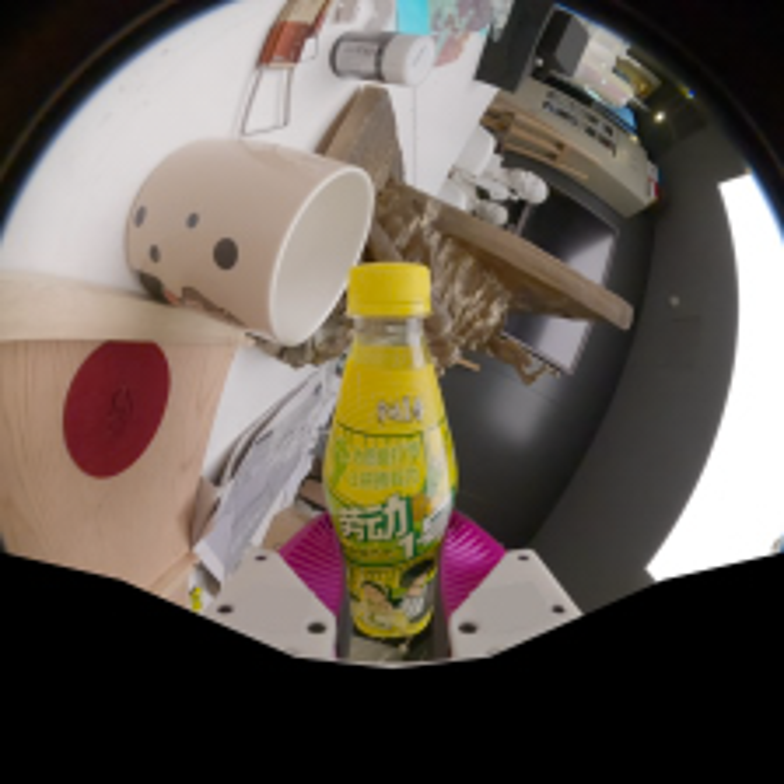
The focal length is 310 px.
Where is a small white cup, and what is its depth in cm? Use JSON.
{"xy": [264, 239], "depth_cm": 7.8}
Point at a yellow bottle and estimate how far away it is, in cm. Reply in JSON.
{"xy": [390, 470], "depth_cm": 10.3}
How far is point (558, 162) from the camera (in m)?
1.77
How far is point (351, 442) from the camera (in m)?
0.11
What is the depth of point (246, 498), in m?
0.41
